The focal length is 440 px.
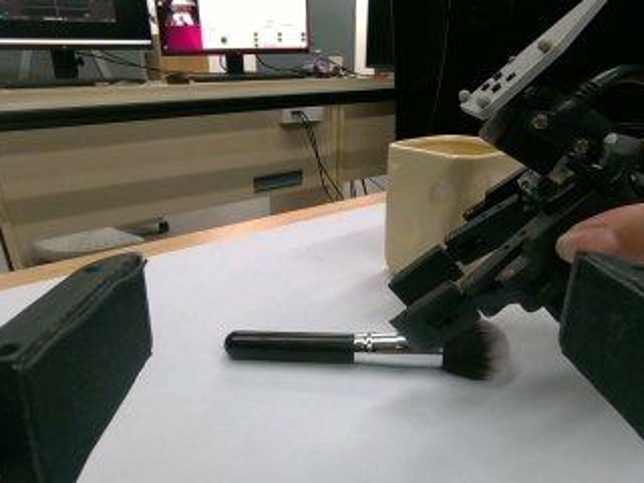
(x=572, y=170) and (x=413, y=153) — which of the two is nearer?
(x=572, y=170)

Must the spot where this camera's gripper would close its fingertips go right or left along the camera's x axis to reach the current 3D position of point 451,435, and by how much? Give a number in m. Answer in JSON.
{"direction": "right", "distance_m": 0.057}

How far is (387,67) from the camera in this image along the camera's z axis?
2452 millimetres

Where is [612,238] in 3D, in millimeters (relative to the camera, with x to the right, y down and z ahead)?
(107, -1, 164)

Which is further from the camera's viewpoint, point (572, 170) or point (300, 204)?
point (300, 204)

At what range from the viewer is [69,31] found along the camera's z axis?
4.786 feet

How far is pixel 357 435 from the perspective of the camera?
212 millimetres

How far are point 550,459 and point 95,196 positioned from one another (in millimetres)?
1406

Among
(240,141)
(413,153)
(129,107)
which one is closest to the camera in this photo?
(413,153)

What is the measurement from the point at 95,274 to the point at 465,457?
0.610ft

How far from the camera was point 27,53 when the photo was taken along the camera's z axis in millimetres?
1694

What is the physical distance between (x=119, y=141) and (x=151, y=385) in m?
1.247

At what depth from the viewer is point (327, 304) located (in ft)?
1.082

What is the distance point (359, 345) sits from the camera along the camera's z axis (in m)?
0.257

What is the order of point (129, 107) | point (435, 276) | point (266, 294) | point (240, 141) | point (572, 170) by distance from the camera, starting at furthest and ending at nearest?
1. point (240, 141)
2. point (129, 107)
3. point (266, 294)
4. point (435, 276)
5. point (572, 170)

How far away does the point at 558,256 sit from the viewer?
0.604 ft

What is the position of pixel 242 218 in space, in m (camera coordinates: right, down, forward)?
(-0.430, -0.124, 2.346)

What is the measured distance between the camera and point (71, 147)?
4.071 feet

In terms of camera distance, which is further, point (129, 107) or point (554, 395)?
point (129, 107)

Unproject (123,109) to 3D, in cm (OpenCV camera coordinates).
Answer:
(-46.9, -31.1, 101.2)

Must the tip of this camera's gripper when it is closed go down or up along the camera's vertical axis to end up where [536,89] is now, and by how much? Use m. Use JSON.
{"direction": "up", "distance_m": 0.074}

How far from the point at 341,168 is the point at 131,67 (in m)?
1.054

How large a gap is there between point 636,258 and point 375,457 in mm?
135

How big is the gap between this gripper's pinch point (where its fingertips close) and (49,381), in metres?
0.071

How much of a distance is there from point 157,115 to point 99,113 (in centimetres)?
13.5

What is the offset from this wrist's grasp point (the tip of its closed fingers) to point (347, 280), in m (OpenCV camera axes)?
(0.015, 0.025, 0.251)

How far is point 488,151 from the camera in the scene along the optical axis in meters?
0.351
